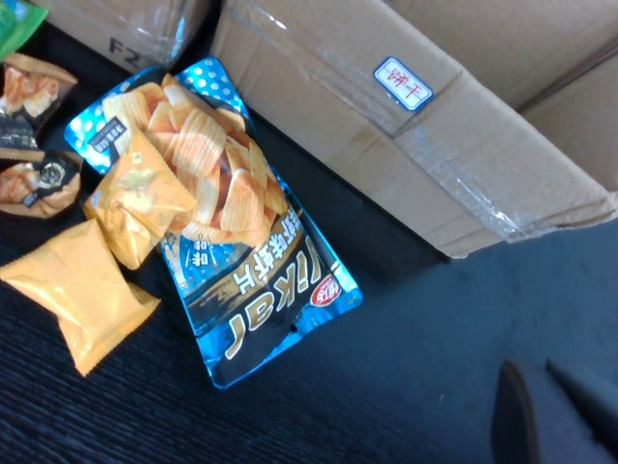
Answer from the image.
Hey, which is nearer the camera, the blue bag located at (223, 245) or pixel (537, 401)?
pixel (537, 401)
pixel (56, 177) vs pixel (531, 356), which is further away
pixel (531, 356)
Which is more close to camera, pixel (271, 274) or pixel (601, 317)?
pixel (271, 274)
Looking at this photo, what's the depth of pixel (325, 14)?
approximately 37.2 cm
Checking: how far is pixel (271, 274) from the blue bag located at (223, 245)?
approximately 4.3 cm
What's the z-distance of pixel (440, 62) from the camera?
approximately 35.5 cm
